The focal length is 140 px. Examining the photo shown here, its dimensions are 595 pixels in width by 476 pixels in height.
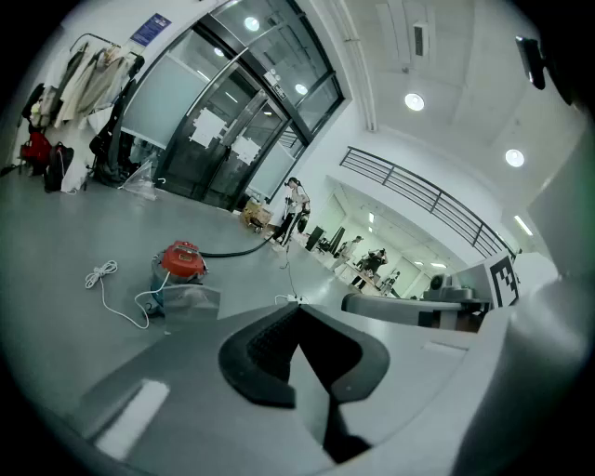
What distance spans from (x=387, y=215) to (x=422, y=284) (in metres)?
6.23

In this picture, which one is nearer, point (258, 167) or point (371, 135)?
point (258, 167)

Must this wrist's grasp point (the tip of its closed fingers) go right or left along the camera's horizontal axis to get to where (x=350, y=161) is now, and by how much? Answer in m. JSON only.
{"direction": "right", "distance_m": 1.829}

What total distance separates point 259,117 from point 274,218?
8.272 feet

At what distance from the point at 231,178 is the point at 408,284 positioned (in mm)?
10056

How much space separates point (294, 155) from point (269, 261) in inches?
118.08

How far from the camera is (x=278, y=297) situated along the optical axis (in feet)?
4.99

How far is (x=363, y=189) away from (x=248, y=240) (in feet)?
11.67

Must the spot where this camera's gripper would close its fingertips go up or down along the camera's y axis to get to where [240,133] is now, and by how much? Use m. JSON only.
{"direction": "up", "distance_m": 1.982}

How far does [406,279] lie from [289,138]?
935.2 centimetres

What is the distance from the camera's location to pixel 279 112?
238.0 cm

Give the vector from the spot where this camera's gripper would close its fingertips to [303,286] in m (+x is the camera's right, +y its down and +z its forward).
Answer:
(0.095, 0.747, 2.022)

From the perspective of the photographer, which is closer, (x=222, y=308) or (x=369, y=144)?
(x=222, y=308)

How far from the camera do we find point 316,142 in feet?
11.19

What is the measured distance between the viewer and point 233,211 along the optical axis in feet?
10.34

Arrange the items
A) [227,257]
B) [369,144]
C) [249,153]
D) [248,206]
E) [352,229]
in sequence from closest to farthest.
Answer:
[227,257] < [249,153] < [248,206] < [369,144] < [352,229]

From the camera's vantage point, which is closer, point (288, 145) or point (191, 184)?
point (191, 184)

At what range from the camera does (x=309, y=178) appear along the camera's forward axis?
397.3 centimetres

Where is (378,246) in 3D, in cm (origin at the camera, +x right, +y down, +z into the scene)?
(503.0, 66.7, 791.2)

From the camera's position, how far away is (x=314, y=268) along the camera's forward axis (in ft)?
11.18

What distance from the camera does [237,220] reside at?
288.5 cm

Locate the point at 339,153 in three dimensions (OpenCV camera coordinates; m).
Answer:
(1.444, -2.779, 4.240)

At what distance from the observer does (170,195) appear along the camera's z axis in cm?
183.5

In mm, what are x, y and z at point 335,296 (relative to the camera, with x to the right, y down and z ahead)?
(736, 1162, 2539)

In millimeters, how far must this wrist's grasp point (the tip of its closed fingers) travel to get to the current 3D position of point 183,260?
746

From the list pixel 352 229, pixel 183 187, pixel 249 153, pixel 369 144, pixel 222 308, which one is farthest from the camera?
pixel 352 229

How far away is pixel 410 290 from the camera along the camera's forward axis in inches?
271.19
